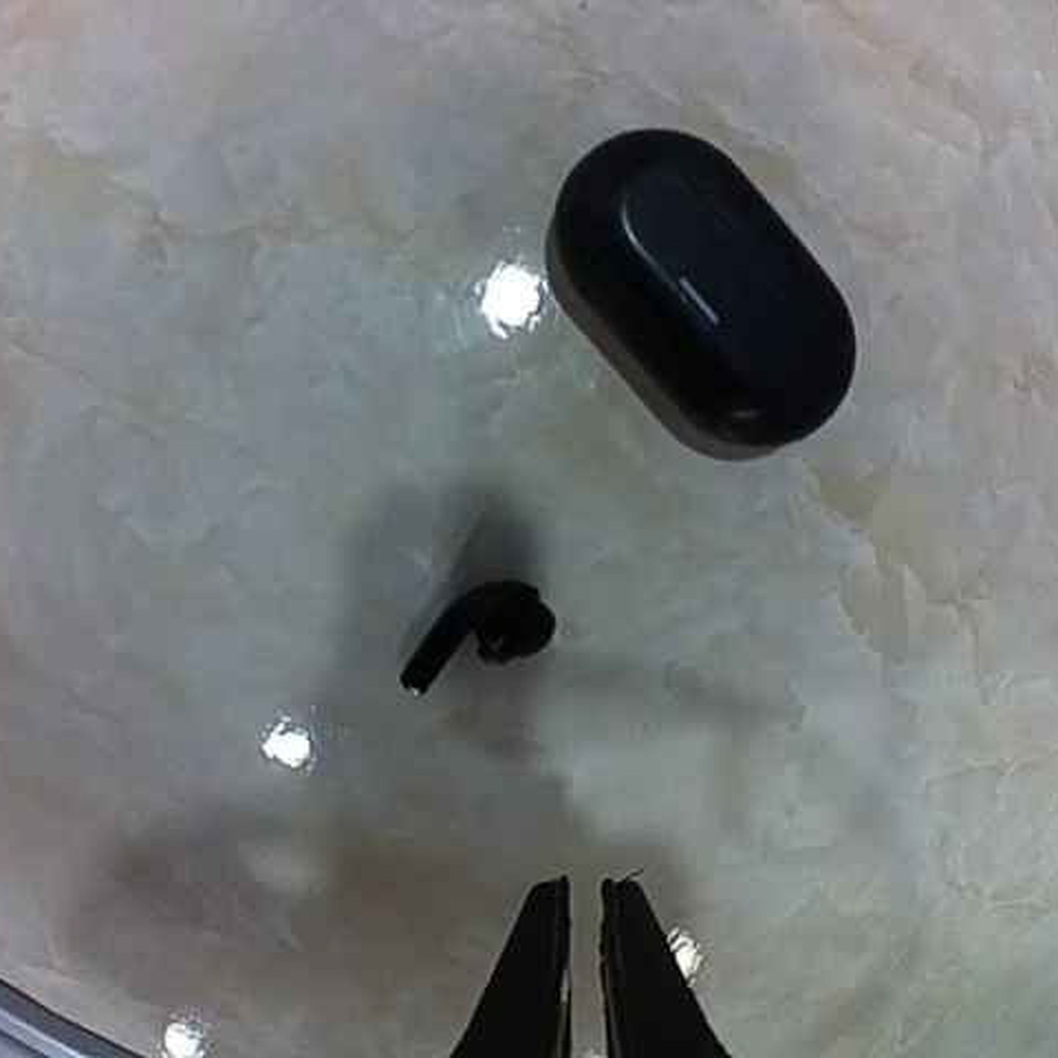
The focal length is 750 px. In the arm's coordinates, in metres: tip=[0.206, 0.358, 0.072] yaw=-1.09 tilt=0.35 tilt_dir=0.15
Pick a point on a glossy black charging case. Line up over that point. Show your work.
Glossy black charging case: at (673, 247)
Going straight down, the gripper lands at: (548, 748)
Gap right in the picture: about 0.021 m
Gap up in the picture: about 0.097 m
Picture right, in the arm's axes = (cos(yaw), sin(yaw)) = (cos(-1.09), sin(-1.09)) = (0.462, -0.887)
Picture up, in the arm's axes = (-sin(yaw), cos(yaw)) = (0.887, 0.462)
Move = gap right * picture right + gap up * picture up = 0.021 * (0.462, -0.887) + 0.097 * (0.887, 0.462) = (0.096, 0.026) m
Goal = tip + move = (0.206, 0.358) + (0.096, 0.026) = (0.302, 0.384) m
Distance to move = sqrt(0.096^2 + 0.026^2) = 0.099 m
Lined up before moving (within 0.02 m)? 0.099 >= 0.02, so no
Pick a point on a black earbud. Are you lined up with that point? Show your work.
Black earbud: at (508, 616)
Going straight down, the gripper lands at: (548, 748)
Gap right in the picture: about -0.008 m
Gap up in the picture: about 0.031 m
Picture right, in the arm's axes = (cos(yaw), sin(yaw)) = (cos(-1.09), sin(-1.09)) = (0.462, -0.887)
Picture up, in the arm's axes = (-sin(yaw), cos(yaw)) = (0.887, 0.462)
Move = gap right * picture right + gap up * picture up = -0.008 * (0.462, -0.887) + 0.031 * (0.887, 0.462) = (0.024, 0.021) m
Goal = tip + move = (0.206, 0.358) + (0.024, 0.021) = (0.230, 0.379) m
Distance to move = sqrt(0.024^2 + 0.021^2) = 0.032 m
Lined up (within 0.02 m)? 0.032 >= 0.02, so no
